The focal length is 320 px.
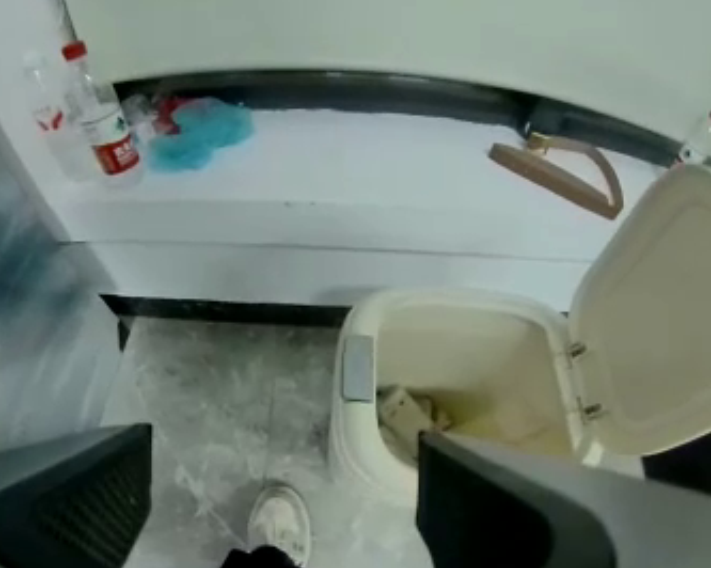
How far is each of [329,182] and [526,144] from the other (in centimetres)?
45.6

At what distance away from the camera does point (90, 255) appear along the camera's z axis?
48.6 centimetres

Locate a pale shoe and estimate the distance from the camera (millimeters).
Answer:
(280,519), 466 millimeters

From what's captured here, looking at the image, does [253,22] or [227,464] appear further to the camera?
[227,464]

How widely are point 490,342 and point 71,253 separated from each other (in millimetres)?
708

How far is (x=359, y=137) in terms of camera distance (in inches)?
22.28

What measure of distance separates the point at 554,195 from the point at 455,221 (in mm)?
219

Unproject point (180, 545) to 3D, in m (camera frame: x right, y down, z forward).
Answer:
(-0.293, 0.491, 0.439)

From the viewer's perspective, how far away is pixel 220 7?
0.371m

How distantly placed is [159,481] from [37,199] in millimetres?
567

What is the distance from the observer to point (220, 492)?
1.679ft

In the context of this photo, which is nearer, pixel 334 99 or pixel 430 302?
pixel 430 302

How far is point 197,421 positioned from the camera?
0.577m

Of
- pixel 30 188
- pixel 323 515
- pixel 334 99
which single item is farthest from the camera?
pixel 334 99

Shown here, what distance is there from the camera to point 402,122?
2.031 ft

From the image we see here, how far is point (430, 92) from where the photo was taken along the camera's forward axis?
62.6 centimetres

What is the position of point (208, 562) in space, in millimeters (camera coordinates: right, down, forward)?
(-236, 510, 434)

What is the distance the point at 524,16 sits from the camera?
42.7cm
